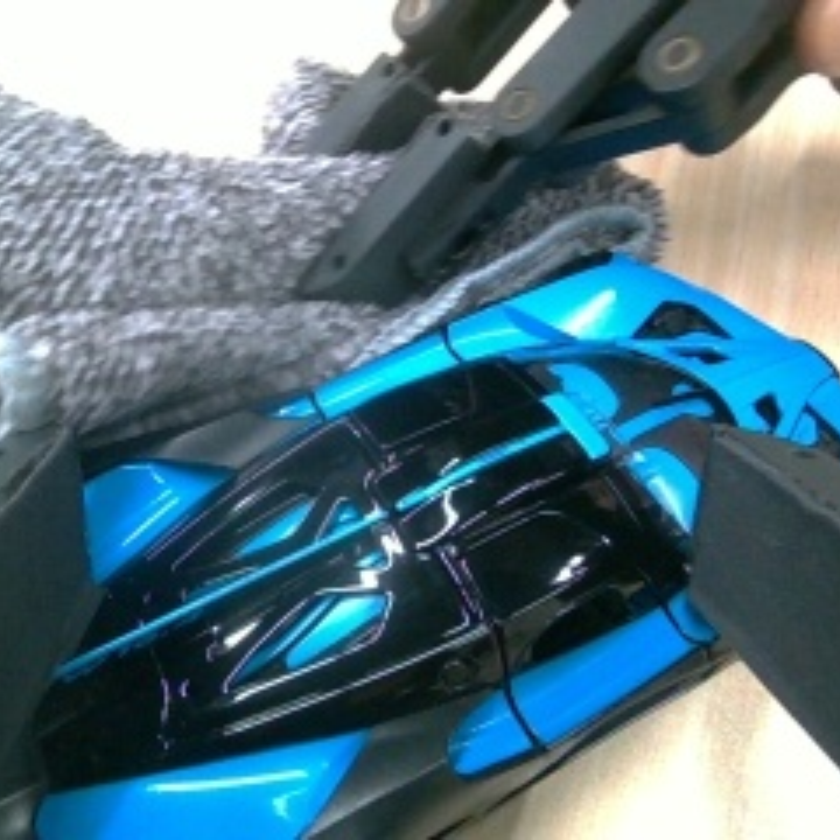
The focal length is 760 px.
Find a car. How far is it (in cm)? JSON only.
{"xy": [390, 551], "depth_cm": 9.5}
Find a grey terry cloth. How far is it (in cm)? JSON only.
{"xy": [50, 271], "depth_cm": 10.4}
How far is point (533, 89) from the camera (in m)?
0.12
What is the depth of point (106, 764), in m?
0.08
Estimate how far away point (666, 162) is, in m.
0.19
